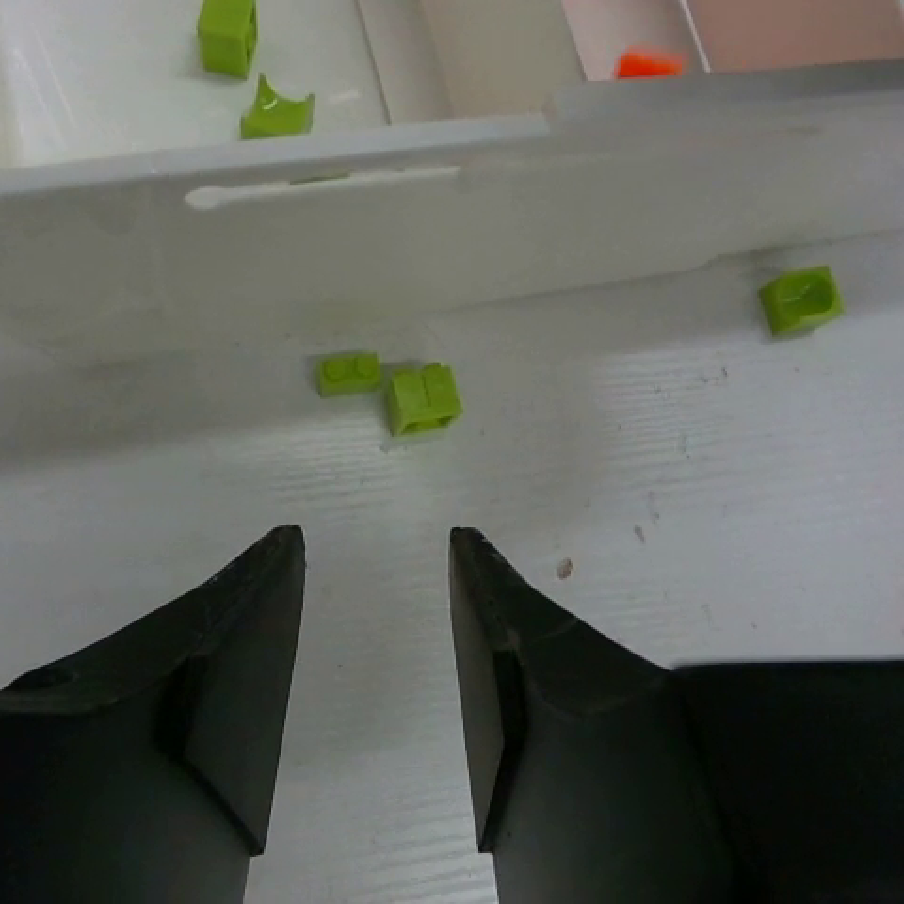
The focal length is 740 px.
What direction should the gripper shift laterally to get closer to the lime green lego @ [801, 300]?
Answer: right
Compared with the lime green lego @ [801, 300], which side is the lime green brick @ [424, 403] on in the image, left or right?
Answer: left
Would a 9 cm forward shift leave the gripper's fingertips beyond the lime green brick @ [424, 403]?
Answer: yes
